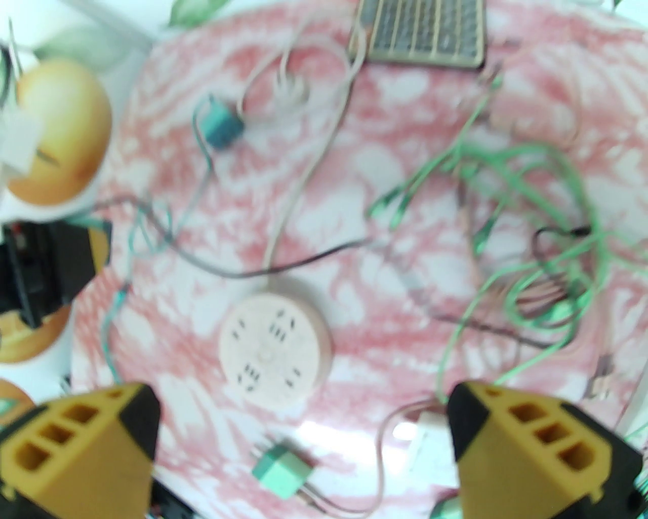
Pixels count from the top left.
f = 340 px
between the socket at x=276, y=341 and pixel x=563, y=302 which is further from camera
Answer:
socket at x=276, y=341
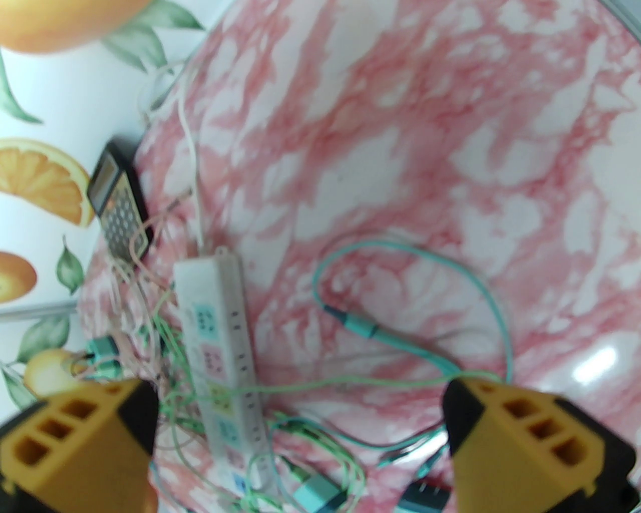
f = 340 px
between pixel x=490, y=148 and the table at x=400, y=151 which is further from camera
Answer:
table at x=400, y=151
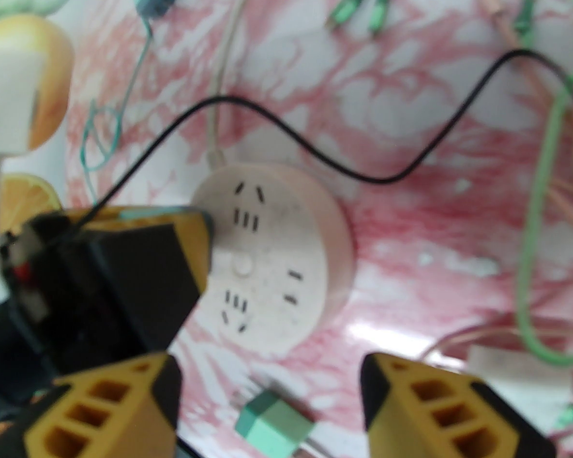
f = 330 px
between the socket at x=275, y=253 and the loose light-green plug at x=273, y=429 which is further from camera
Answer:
loose light-green plug
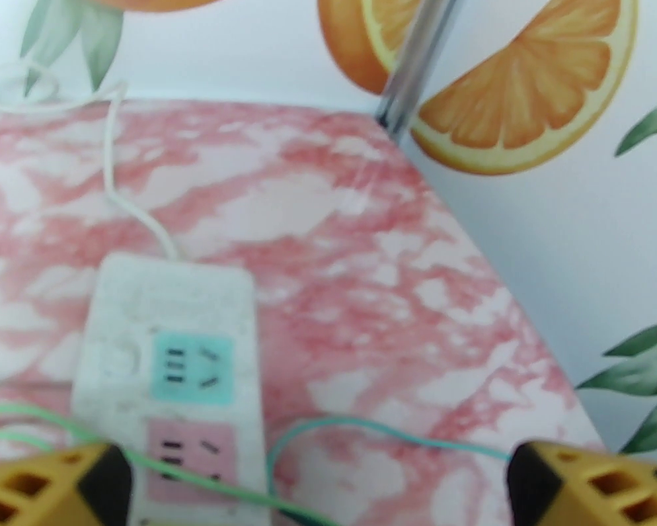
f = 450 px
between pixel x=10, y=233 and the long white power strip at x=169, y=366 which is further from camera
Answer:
pixel x=10, y=233
